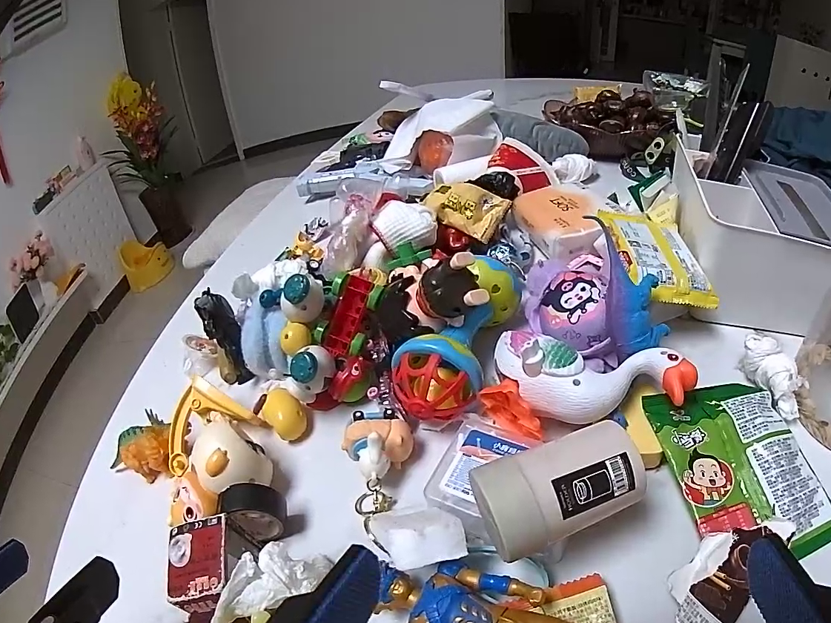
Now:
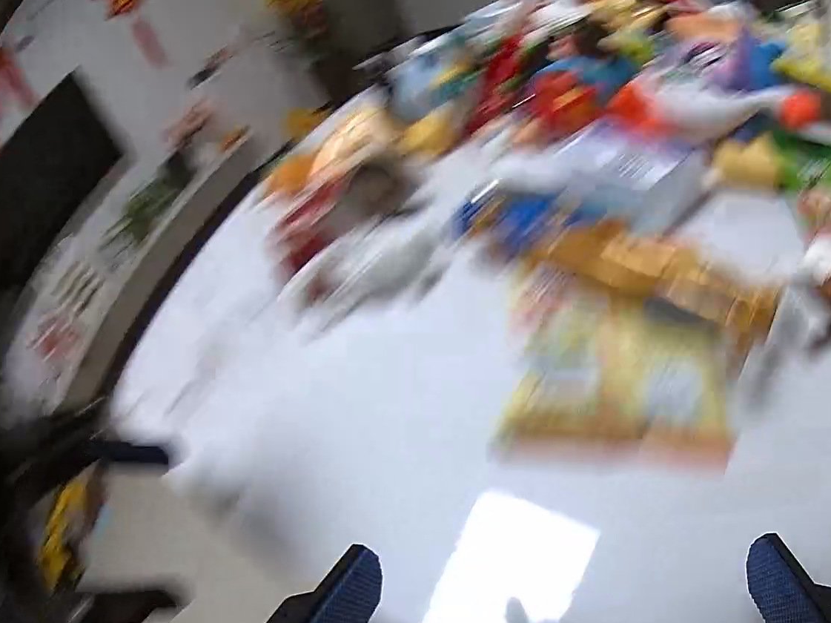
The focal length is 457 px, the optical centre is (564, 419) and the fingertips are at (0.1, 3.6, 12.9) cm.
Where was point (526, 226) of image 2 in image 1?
[439, 605]
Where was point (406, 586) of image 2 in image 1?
out of view
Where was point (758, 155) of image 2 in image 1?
[641, 434]
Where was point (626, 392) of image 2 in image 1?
out of view
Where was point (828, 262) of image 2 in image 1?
[718, 558]
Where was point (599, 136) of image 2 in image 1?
[480, 452]
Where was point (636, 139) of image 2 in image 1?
[520, 453]
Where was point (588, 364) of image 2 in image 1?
out of view
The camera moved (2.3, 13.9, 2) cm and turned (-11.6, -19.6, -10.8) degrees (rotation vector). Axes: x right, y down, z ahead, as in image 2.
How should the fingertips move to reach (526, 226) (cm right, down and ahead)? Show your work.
Match in image 1: (439, 605)
Lens distortion: too large to triangulate
Depth by eye ≈ 20.1 cm
Right of the camera ≈ -1.8 cm
Down from the camera ≈ -9.1 cm
From the fingertips = (right, down, depth) - fingertips = (-1.8, -9.1, 20.1) - (0.1, 3.6, 12.9) = (-1.9, -12.7, 7.2) cm
Between the fingers? no
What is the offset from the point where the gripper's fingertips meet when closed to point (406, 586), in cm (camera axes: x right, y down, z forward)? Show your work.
Match in image 1: out of view, so can't triangulate
Depth by eye ≈ 17.4 cm
Right of the camera ≈ -6.6 cm
Down from the camera ≈ 7.0 cm
From the fingertips = (right, down, depth) - fingertips = (-6.6, 7.0, 17.4) - (0.1, 3.6, 12.9) = (-6.7, 3.4, 4.5) cm
Between the fingers? no
